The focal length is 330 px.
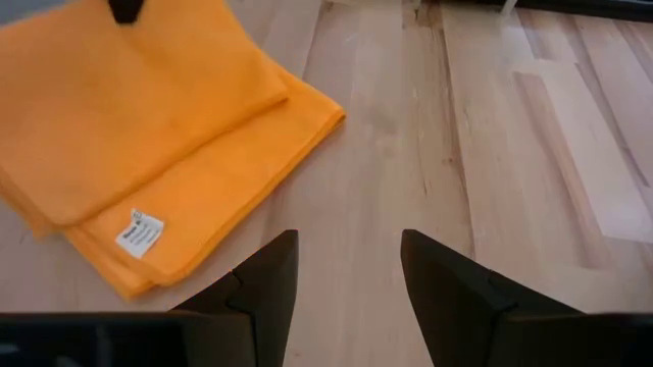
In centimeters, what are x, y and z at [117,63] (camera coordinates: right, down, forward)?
(-13.5, -8.1, 21.6)

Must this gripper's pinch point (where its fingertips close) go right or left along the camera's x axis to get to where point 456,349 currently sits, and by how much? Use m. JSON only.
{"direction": "right", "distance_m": 0.019}

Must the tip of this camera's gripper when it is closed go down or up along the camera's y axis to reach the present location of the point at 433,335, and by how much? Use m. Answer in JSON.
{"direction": "down", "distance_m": 0.020}

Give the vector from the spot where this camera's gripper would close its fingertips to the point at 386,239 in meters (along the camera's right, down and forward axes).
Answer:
(0.031, 0.016, 0.107)

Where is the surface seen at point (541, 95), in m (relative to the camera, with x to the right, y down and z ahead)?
(0.204, -0.085, 0.307)

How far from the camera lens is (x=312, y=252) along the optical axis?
0.208 metres

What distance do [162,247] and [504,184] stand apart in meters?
0.239

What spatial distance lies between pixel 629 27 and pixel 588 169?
26.0 cm

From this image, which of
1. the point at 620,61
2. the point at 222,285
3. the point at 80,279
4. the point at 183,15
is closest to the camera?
the point at 222,285

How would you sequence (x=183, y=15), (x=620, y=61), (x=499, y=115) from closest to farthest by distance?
(x=183, y=15)
(x=499, y=115)
(x=620, y=61)

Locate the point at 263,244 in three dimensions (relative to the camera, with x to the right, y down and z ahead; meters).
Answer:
(-0.037, 0.037, 0.209)

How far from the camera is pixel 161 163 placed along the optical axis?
0.219 metres

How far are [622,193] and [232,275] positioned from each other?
1.000 feet

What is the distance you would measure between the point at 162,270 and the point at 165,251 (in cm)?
1.2

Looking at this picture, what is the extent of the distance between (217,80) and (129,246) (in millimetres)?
129

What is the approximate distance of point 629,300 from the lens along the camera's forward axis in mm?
204

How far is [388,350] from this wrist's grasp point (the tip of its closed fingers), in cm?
10.3

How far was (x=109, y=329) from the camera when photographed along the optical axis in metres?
0.034

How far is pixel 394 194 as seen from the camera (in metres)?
0.236

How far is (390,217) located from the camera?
225 mm

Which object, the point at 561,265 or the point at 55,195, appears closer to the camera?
the point at 55,195

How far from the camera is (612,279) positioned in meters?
0.210

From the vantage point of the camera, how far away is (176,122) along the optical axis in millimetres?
227

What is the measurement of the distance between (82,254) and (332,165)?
0.552 ft

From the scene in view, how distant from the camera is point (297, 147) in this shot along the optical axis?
0.244 metres

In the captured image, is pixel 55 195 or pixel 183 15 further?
pixel 183 15
